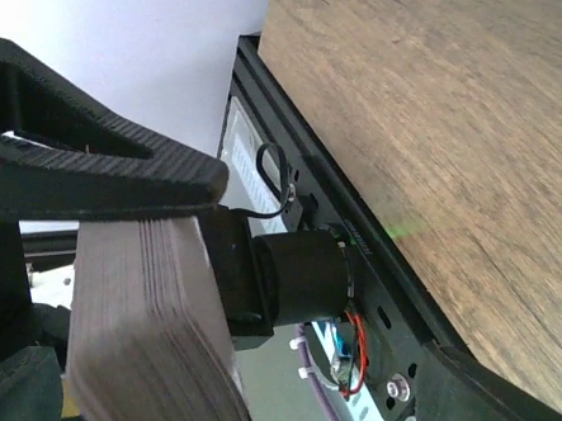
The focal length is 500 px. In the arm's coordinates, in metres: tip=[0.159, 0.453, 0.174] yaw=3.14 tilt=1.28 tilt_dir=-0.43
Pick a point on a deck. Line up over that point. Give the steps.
Deck: pixel (163, 373)
Where the gripper would land: right of the image
Gap right in the image ≈ 0.027 m, ignoring height (the point only appears left of the landing spot because of the viewpoint)
Gap up in the image ≈ 0.012 m
Image right, in the arm's axes = (cos(yaw), sin(yaw)) = (cos(3.14), sin(3.14)) = (-1.000, 0.002)
Image up, in the arm's axes = (-sin(yaw), cos(yaw)) = (-0.002, -1.000)
Move = gap right × image right + gap up × image up = 0.027 × (-1.000, 0.002) + 0.012 × (-0.002, -1.000) = (-0.027, -0.012) m
Goal = tip + move = (0.159, 0.453) + (-0.027, -0.012) = (0.132, 0.441) m
Length of the move = √((-0.027)² + (-0.012)²) = 0.030 m
Lined up before the move (within 0.02 m)? 0.030 ≥ 0.02, so no
